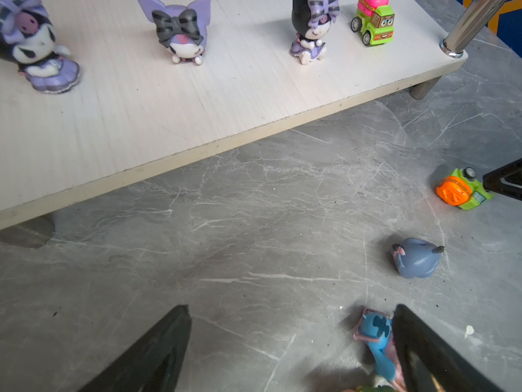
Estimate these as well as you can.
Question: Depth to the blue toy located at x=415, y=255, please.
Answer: 19.3 cm

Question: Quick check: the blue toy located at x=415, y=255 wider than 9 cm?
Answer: no

